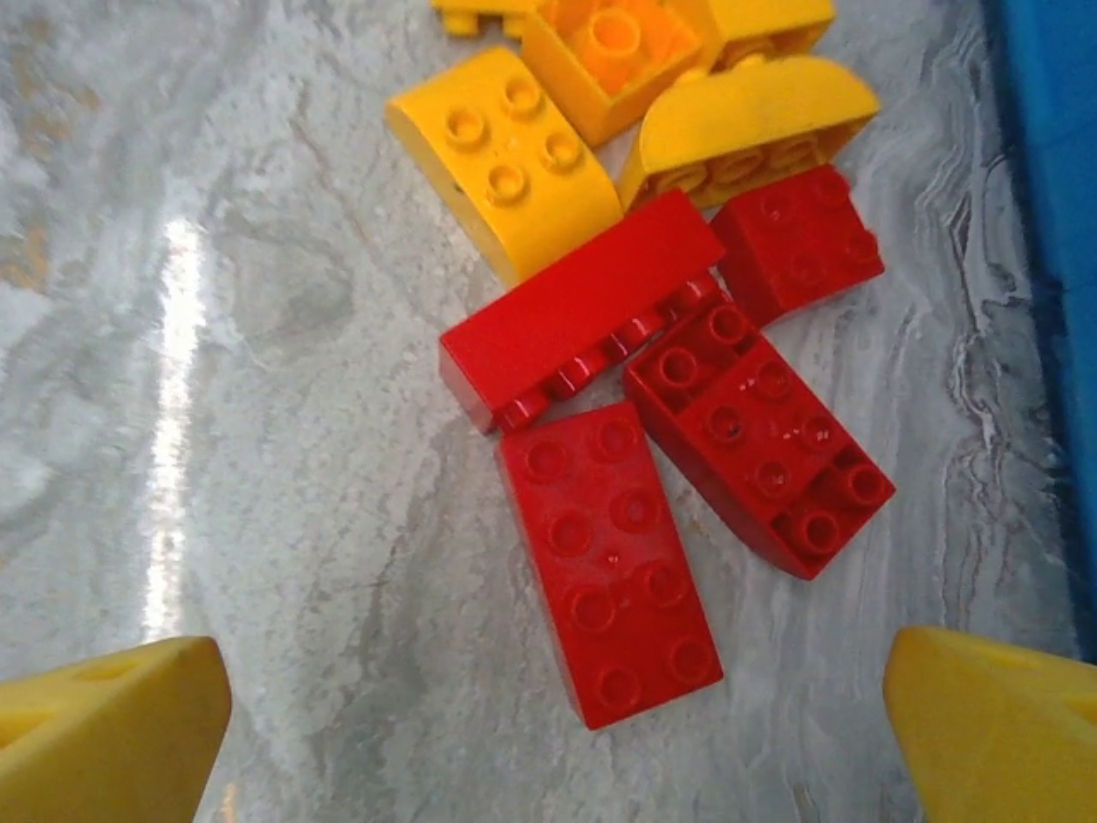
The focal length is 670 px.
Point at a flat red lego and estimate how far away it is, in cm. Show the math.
Position in the image: (609, 566)
Endpoints: (565, 419), (655, 705)
Size in pixels = √((655 − 565)² + (705 − 419)²) = 300 px
True size ≈ 6.3 cm
Distance = focal length × true size / size in pixels = 670 × 6.3 / 300 = 14.1 cm
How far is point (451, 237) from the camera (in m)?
0.17
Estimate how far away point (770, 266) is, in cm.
16.2
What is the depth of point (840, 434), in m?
0.16
